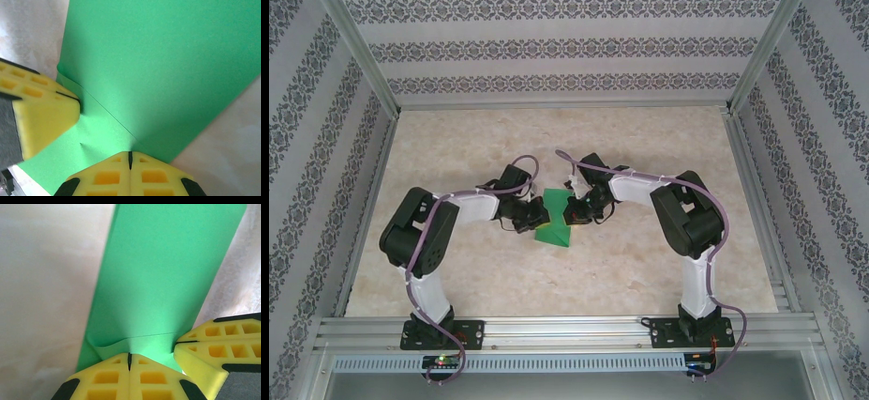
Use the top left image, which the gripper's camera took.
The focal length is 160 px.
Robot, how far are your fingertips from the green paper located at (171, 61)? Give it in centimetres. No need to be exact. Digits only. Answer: 6
